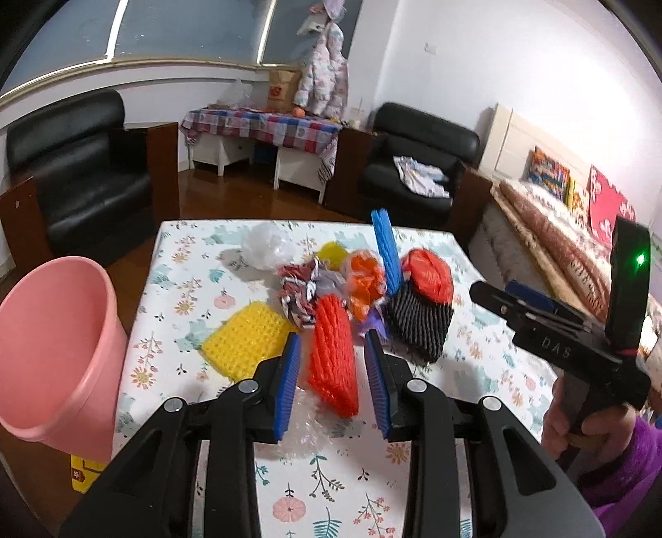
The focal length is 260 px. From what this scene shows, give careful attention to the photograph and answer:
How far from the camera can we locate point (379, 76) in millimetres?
1476

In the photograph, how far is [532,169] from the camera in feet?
4.273

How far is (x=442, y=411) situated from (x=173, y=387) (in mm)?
200

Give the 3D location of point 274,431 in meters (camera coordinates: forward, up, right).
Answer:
(0.064, -0.047, -0.017)

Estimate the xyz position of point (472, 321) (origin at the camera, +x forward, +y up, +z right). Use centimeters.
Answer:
(30.7, -6.7, 19.2)

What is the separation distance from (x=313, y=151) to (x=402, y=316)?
1429 millimetres

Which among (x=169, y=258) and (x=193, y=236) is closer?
(x=169, y=258)

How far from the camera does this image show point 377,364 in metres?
0.095

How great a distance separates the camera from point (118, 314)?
0.665m

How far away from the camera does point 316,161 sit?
1.489m

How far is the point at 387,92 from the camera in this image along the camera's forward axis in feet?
5.262

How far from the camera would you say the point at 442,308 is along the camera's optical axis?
11.18 inches

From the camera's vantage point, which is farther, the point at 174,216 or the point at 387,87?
the point at 387,87

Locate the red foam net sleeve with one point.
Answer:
(332, 356)

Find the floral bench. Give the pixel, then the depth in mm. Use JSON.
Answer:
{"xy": [331, 489], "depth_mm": 133}

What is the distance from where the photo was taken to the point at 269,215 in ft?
4.627

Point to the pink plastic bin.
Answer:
(53, 344)

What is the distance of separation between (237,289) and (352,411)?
0.177 m

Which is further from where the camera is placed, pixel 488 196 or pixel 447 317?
pixel 488 196

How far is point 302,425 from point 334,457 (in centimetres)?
3.6
